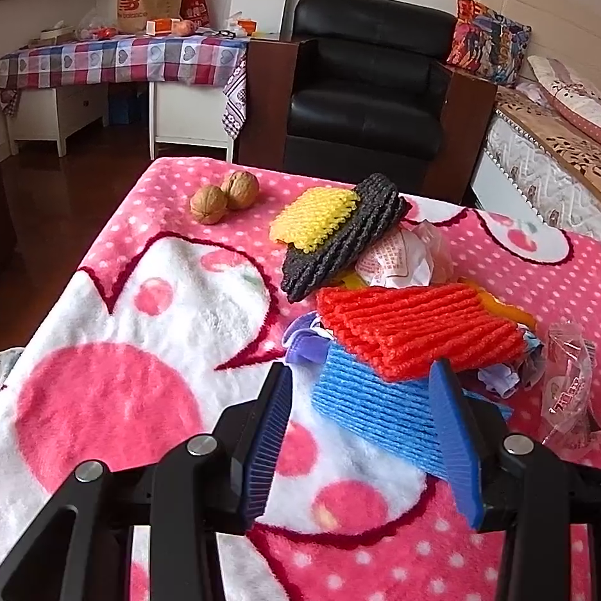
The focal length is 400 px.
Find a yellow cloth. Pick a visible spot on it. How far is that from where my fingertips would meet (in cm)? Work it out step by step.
Where the fingertips would meet: at (359, 371), depth ≈ 13.1 cm
Yellow cloth: at (317, 212), depth ≈ 26.8 cm
Ahead = object depth - fingertip depth = 26.8 - 13.1 = 13.7 cm
Right of the fingertips ≈ -2.9 cm
Down from the fingertips ≈ -7.3 cm
Distance = √(ahead² + right² + down²) = √(13.7² + (-2.9)² + (-7.3)²) = 15.8 cm
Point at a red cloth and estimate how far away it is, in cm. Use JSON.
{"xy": [399, 331], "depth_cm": 15.8}
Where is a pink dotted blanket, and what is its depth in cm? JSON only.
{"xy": [360, 574], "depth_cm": 13.2}
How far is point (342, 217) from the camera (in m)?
0.27
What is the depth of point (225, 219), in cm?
33.2
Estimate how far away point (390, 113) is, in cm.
134.3
